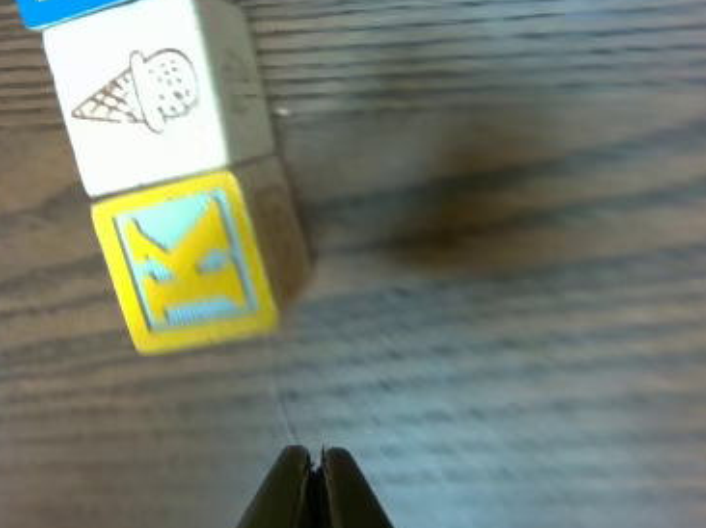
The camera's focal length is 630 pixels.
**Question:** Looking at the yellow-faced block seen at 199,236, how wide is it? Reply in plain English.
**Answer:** That'd be about 3.9 centimetres.

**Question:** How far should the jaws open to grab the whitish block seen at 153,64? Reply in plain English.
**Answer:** I'd say 3.8 centimetres.

